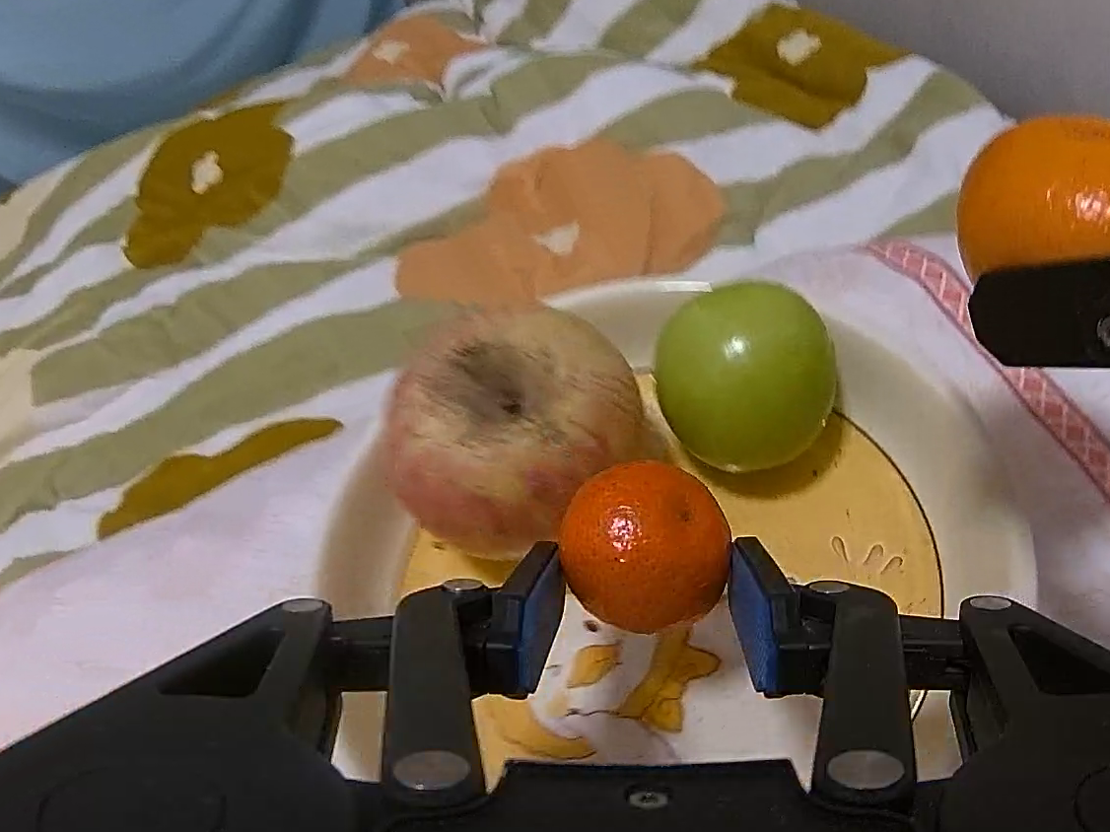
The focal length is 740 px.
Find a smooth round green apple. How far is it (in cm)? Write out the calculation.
Pixel: (746, 359)
Edges: (731, 284), (761, 469)
Span in pixels = √((761 − 731)² + (469 − 284)²) = 187 px
True span ≈ 5.4 cm
Depth = focal length × true span / span in pixels = 740 × 5.4 / 187 = 21.4 cm
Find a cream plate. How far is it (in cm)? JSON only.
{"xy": [899, 501], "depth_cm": 21.3}
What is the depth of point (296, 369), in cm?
54.5
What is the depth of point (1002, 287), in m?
0.12
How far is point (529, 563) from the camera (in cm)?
13.3
